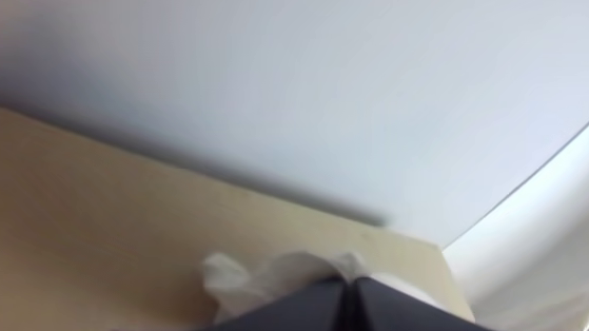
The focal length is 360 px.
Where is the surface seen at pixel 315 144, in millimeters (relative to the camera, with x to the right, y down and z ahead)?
(43, -43, 751)

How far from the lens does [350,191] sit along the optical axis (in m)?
0.88

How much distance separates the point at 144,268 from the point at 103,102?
1.040 feet

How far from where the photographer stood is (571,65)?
71.5 cm

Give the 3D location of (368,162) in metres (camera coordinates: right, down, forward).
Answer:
(0.169, -0.007, 0.823)

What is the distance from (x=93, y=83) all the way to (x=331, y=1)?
16.35 inches

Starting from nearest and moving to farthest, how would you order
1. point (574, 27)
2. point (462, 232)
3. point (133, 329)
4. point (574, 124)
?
point (133, 329), point (574, 27), point (574, 124), point (462, 232)

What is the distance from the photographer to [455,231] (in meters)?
1.16

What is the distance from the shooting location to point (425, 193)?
3.136ft

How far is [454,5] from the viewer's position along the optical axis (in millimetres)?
572

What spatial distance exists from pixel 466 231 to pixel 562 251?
3.258ft

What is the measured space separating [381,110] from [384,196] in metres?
0.29

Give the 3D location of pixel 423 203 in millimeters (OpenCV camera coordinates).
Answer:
(366, 109, 989)

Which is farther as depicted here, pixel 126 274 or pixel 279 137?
pixel 279 137

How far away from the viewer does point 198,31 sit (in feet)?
1.73

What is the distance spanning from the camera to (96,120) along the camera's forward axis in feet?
1.93

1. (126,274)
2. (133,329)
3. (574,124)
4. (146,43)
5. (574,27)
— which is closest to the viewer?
(133,329)

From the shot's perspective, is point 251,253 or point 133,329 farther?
point 251,253

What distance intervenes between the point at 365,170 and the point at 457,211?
0.44 metres

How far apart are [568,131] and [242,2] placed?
3.335 feet

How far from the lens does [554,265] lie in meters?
1.60

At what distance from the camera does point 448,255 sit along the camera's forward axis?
1.28 meters
